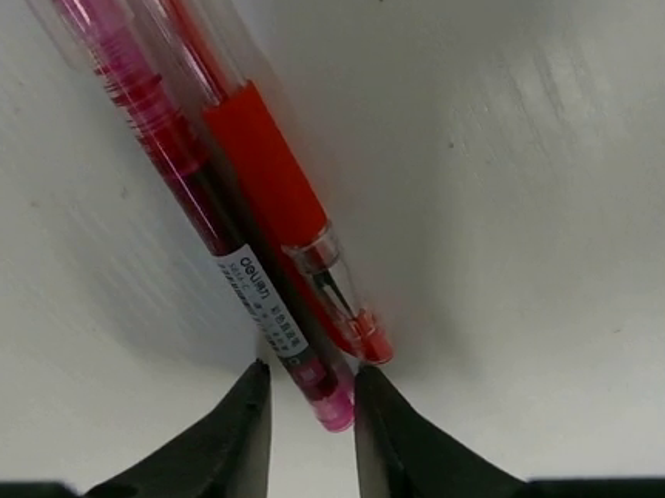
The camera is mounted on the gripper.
**Question:** From the wrist camera view, how far is the pen at pixel <275, 187> from the fingertips? (in centimeters) Roughly is fine. Answer in JSON.
**Answer:** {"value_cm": 6}

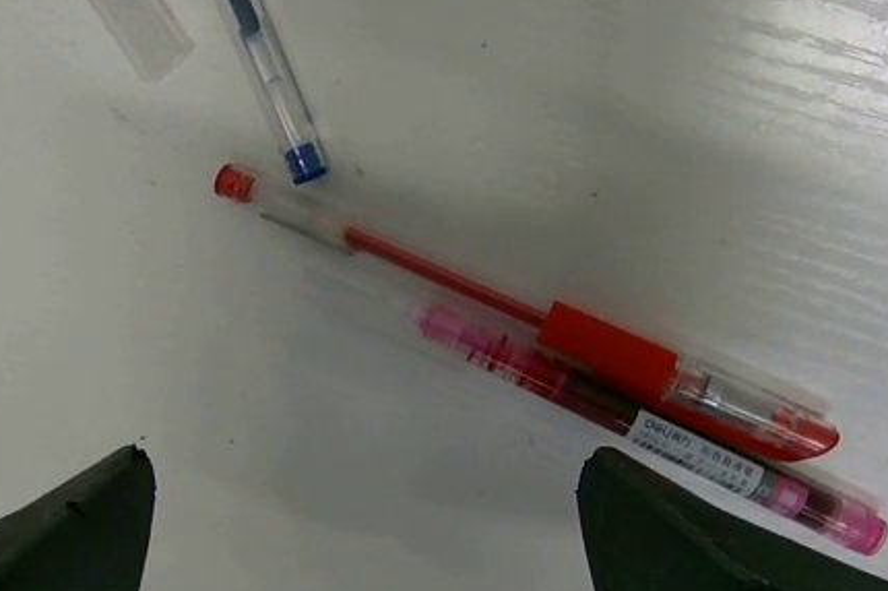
**Question:** From the wrist camera view, how far is the blue pen at pixel <267, 63> from the fingertips? (in centimeters) Roughly is fine. Answer in JSON.
**Answer:** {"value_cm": 9}

